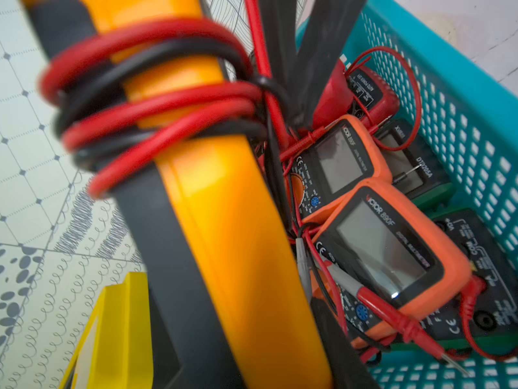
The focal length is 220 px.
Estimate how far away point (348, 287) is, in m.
0.145
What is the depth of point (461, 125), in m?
0.128
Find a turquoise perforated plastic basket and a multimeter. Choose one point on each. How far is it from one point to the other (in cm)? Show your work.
Turquoise perforated plastic basket: pixel (515, 166), depth: about 10.0 cm
Multimeter: pixel (377, 237), depth: about 14.5 cm
Gap in the image plane: about 5.7 cm
Depth gap = 14.5 - 10.0 = 4.5 cm
Distance = sqrt(gap in the image plane^2 + depth gap^2) = sqrt(5.7^2 + 4.5^2) = 7.3 cm
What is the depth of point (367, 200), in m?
0.154
